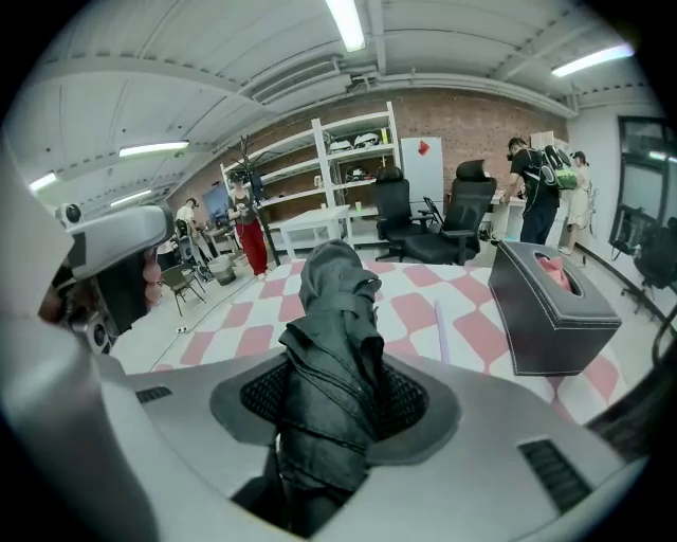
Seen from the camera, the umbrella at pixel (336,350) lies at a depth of 0.08m.
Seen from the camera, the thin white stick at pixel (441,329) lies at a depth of 0.19m.
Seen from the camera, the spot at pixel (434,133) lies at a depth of 1.85m.
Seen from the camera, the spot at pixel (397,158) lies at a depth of 1.70m.
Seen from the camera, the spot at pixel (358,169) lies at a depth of 2.00m.
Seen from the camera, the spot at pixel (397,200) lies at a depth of 1.82m.
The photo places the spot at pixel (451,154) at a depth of 1.93m.
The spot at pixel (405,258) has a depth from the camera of 2.03m.
